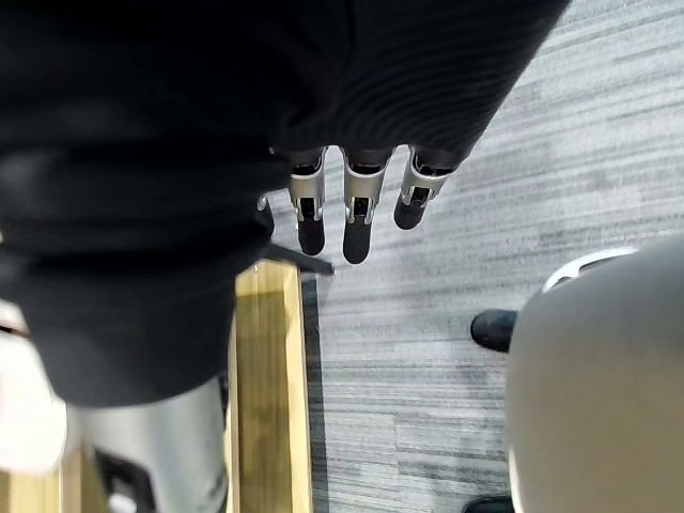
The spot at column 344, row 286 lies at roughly 633 mm from the camera.
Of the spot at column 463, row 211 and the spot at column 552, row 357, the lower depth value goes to the spot at column 552, row 357.
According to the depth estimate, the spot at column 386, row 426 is 572 mm from the camera.
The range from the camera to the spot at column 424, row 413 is 547 mm.
